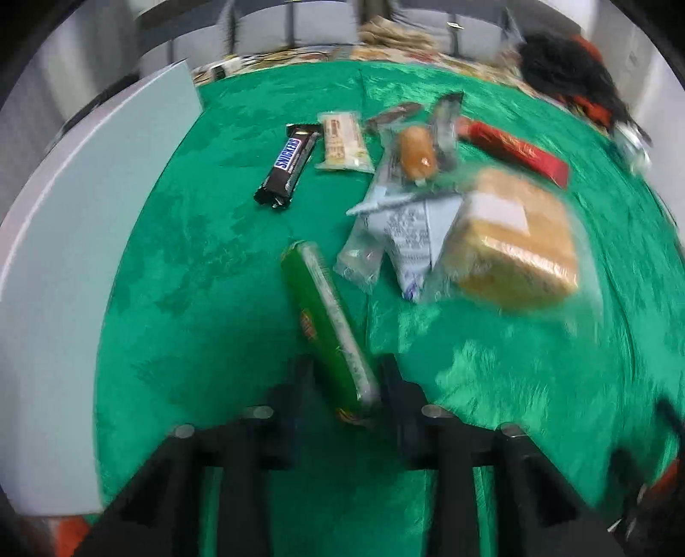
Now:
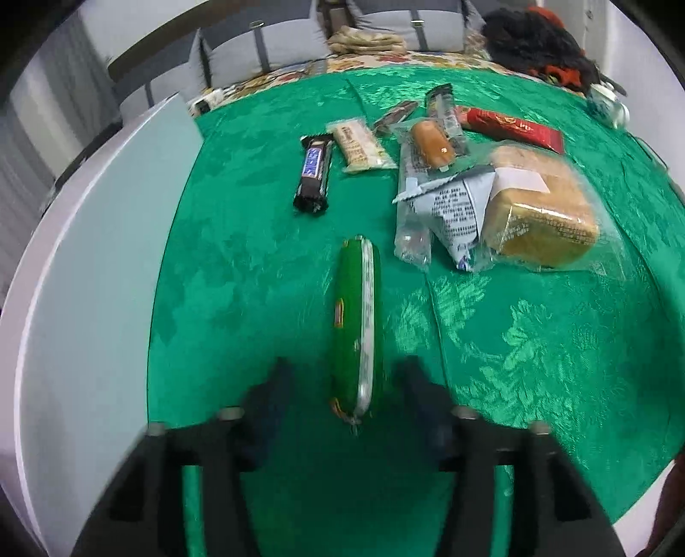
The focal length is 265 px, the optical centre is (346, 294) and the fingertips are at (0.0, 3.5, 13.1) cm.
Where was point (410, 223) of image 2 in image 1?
[366, 237]
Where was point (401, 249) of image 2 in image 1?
[343, 264]
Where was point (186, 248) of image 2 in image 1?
[154, 222]
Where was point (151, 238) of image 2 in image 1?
[123, 208]
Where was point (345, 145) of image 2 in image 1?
[328, 139]
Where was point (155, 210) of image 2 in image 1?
[133, 181]
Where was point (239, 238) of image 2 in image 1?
[201, 222]
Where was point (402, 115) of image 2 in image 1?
[399, 116]
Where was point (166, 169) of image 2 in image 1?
[153, 138]
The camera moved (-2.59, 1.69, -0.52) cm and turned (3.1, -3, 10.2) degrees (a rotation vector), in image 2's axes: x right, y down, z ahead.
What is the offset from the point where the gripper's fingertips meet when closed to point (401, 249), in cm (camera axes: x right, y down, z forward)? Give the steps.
Same point in image 1: (343, 264)
Lens distortion: small
Corrected for the turn = (343, 264) rotated by (-3.1, 3, -10.2) degrees = (353, 278)
Shift in x = 353 - 401 = -48 px
Pixels from centre = 353 - 346 = 7 px
Depth = (focal length × move right - pixels from centre × move ahead) / shift = (265 × (-2.59) - 7 × (-0.52)) / (-48) = (-686.35 - (-3.64)) / (-48) = -682.71 / (-48) = 14.2 cm
Right of the camera = (x - centre x) × depth / focal length = (401 - 346) × 14.2 / 265 = 2.9 cm
Down from the camera = (y - centre y) × depth / focal length = (249 - 294) × 14.2 / 265 = -2.4 cm
From the fingertips = (right, down, depth) - fingertips = (2.9, -2.4, 14.2) - (0.0, 3.5, 13.1) = (2.9, -5.9, 1.1) cm
Between the fingers? no
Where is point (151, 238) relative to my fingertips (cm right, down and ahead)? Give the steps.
Same point in image 1: (123, 208)
Lens distortion: too large to triangulate
Estimated depth ≈ 17.6 cm
Right of the camera ≈ -16.6 cm
Down from the camera ≈ -4.8 cm
From the fingertips = (right, down, depth) - fingertips = (-16.6, -4.8, 17.6) - (0.0, 3.5, 13.1) = (-16.6, -8.3, 4.5) cm
Between the fingers? no
